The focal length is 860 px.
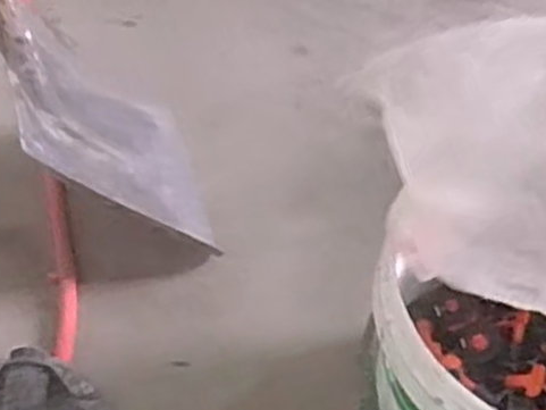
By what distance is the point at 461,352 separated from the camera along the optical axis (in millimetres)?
706

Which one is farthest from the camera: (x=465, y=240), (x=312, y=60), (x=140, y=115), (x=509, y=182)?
(x=312, y=60)

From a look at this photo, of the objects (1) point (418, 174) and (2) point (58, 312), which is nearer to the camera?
(1) point (418, 174)

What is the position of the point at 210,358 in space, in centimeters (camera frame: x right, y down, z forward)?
(-5.9, 14.3, 79.9)

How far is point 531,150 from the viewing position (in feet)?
1.479

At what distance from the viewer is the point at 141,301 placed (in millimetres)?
827

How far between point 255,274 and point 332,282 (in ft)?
0.245

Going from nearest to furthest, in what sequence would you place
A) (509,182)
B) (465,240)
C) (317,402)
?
1. (509,182)
2. (465,240)
3. (317,402)

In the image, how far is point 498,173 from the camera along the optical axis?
46.1 cm

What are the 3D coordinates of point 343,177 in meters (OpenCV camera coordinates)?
(0.074, -0.029, 0.920)

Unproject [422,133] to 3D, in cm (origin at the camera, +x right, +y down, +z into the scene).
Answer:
(8.2, -4.0, 48.3)

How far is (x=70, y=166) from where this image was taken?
2.467 feet

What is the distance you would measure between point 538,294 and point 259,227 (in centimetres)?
40.3

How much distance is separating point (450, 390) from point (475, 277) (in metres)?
0.072

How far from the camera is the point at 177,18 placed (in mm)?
1061

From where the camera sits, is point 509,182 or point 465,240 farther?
point 465,240

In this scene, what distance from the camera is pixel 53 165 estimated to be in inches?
28.54

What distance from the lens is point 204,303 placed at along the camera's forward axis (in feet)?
2.723

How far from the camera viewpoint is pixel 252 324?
0.816 metres

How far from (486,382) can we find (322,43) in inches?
19.47

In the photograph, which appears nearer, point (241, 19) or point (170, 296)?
point (170, 296)

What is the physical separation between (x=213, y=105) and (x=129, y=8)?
7.92 inches

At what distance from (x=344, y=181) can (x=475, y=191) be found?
439 millimetres
